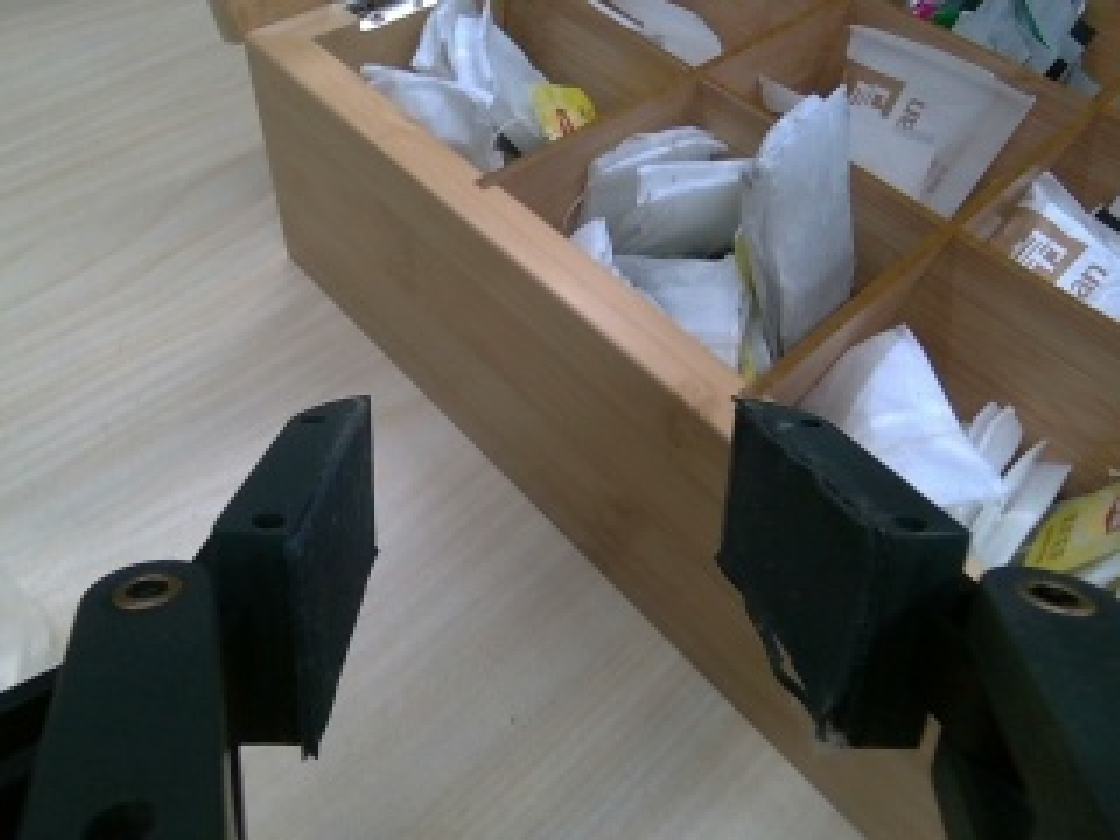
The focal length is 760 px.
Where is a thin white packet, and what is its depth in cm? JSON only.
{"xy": [936, 113], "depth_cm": 20.4}
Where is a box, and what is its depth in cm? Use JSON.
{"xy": [575, 383], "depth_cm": 15.4}
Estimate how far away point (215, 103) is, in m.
0.29
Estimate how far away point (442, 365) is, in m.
0.20
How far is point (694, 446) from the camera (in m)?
0.14
